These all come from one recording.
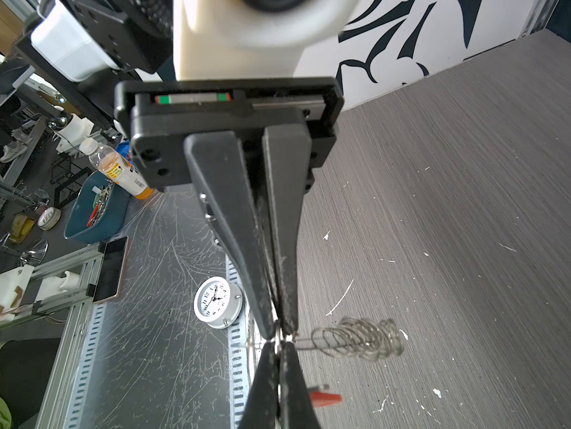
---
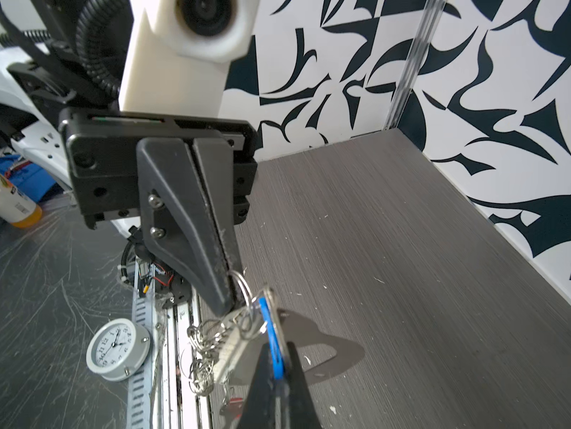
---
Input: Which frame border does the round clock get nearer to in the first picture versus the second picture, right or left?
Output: right
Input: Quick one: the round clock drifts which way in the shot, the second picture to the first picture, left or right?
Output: right
